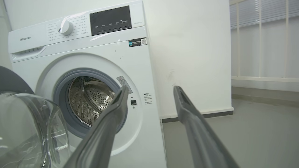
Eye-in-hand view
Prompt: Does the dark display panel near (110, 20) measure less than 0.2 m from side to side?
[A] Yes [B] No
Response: A

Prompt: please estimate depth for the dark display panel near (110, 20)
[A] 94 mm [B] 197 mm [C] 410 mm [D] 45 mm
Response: C

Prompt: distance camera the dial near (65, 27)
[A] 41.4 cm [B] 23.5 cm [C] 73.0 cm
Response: A

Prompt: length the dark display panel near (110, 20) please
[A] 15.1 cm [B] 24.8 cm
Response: A

